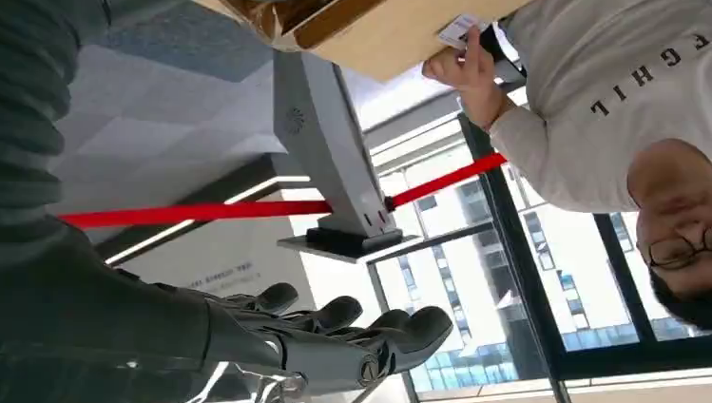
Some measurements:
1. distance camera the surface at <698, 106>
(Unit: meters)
Around 0.758 meters.
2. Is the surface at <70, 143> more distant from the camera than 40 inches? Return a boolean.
true
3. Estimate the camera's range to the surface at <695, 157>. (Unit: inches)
Looks like 30.0 inches.
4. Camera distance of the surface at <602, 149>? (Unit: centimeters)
Roughly 83.5 centimeters.
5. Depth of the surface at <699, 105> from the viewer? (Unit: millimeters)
757 millimeters, roughly.
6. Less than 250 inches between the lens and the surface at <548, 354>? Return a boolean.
true
